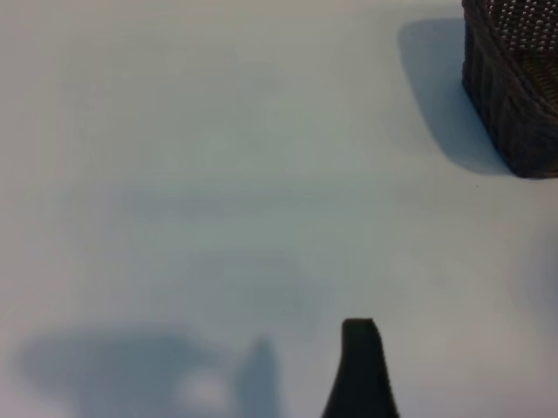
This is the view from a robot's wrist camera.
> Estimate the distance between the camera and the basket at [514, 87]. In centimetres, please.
30.0
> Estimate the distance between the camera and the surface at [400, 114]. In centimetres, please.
38.7
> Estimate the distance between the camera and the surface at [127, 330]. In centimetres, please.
27.4
